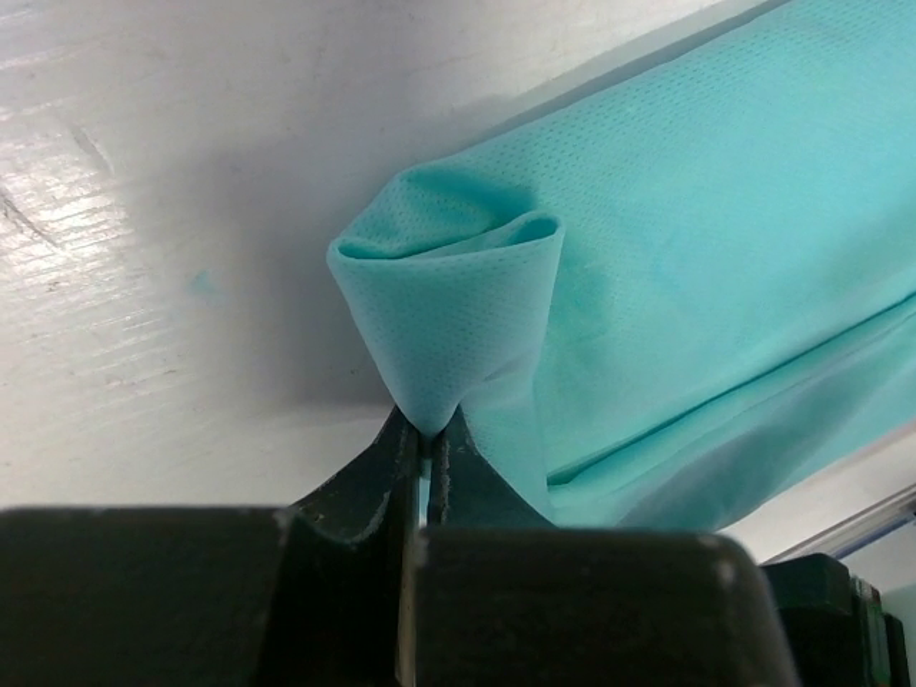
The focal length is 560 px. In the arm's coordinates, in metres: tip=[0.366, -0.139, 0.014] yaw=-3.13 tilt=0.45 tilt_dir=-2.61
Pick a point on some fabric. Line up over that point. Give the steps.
Fabric: pixel (653, 285)
Where the gripper would land: (432, 410)
Error right in the image ≈ 0.059 m
Error up in the image ≈ 0.028 m
Image right, in the arm's axes = (cos(yaw), sin(yaw)) = (cos(-3.13), sin(-3.13)) = (-1.000, -0.012)
Image up, in the arm's axes = (-sin(yaw), cos(yaw)) = (0.012, -1.000)
Move = error right · image right + error up · image up = 0.059 · (-1.000, -0.012) + 0.028 · (0.012, -1.000) = (-0.059, -0.029) m
Goal = tip + move = (0.366, -0.139) + (-0.059, -0.029) = (0.307, -0.168) m
Length of the move = √((-0.059)² + (-0.029)²) = 0.066 m
Lined up before the move (within 0.02 m)? 0.066 ≥ 0.02, so no
